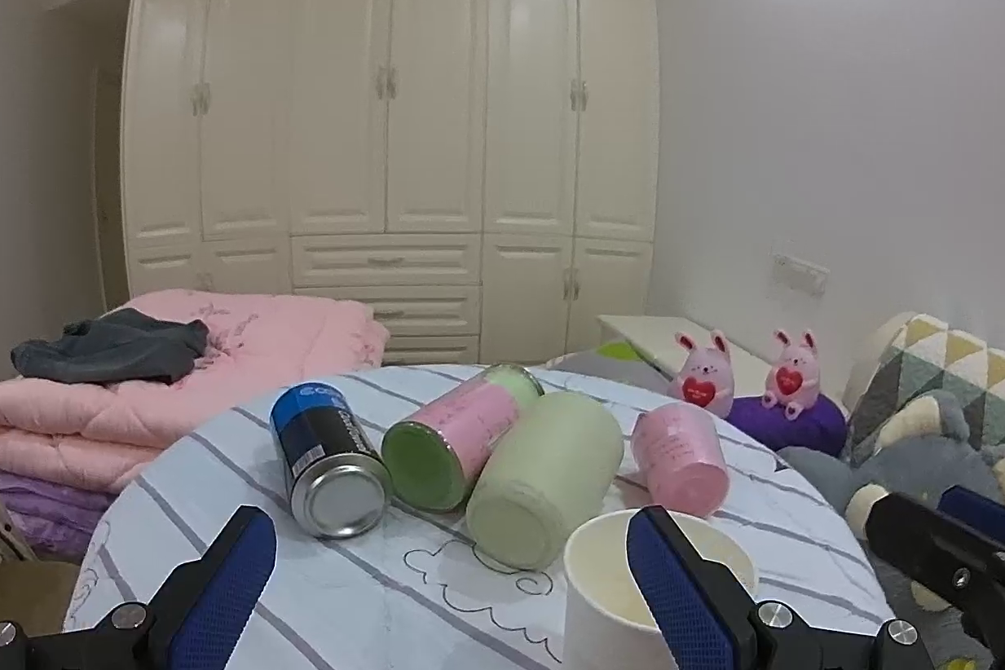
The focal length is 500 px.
The real width of the blue-and-black can at (338, 484) is roughly 5.6 cm.
The distance from the blue-and-black can at (338, 484) to the purple cushion at (818, 429) is 88.8 cm.
The picture puts the purple cushion at (818, 429) at a depth of 74.8 cm.
